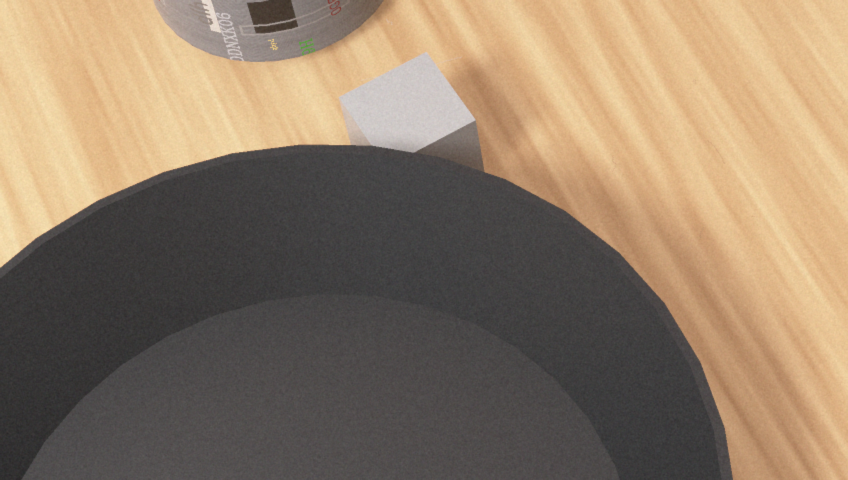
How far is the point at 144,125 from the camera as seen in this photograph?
730 millimetres

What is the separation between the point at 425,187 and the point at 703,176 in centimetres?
9.3

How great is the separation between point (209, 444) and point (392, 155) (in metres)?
0.100

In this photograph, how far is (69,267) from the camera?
0.661 m

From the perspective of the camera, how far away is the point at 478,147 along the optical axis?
2.260 ft

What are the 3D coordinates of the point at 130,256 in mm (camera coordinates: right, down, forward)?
(-87, 5, 668)

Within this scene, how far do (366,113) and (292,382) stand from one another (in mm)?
85

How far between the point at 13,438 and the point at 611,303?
17.9 cm

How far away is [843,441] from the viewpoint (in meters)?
0.640

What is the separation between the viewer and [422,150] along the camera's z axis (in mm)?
675

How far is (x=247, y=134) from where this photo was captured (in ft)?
2.372

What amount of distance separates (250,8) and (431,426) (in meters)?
0.149

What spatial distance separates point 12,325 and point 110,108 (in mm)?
106

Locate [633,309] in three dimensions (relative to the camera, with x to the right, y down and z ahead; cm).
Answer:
(5.8, 1.9, 62.6)

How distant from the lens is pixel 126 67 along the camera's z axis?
2.439 ft

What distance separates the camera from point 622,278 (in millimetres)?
627

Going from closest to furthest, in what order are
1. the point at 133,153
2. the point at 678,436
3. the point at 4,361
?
1. the point at 678,436
2. the point at 4,361
3. the point at 133,153

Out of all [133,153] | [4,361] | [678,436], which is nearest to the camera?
[678,436]

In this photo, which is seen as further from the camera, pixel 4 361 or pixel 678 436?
pixel 4 361

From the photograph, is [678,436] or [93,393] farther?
[93,393]

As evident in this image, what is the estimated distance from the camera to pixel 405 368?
0.665 meters

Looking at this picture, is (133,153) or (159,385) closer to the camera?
(159,385)

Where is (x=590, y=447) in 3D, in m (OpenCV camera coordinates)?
(0.048, 0.059, 0.644)
